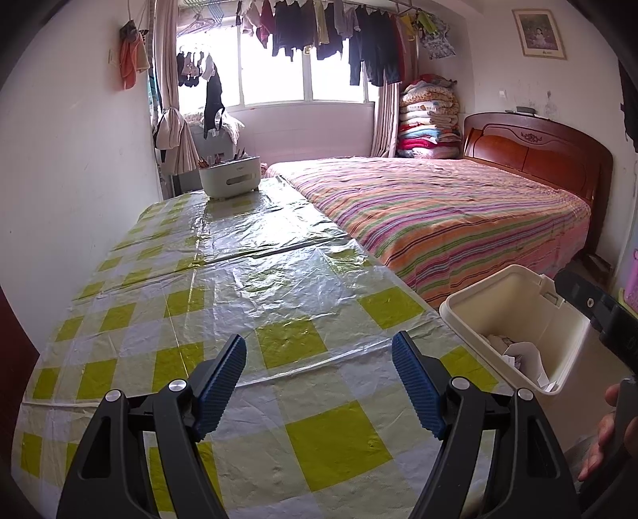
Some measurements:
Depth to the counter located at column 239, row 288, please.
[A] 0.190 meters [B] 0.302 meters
B
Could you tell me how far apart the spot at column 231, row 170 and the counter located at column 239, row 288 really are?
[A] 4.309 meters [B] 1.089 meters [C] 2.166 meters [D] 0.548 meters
D
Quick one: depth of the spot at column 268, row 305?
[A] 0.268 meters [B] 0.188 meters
A
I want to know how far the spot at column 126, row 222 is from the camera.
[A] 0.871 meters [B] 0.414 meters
A
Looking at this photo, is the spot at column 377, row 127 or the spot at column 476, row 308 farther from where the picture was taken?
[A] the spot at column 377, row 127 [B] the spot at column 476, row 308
A
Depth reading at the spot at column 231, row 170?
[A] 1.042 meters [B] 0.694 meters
B
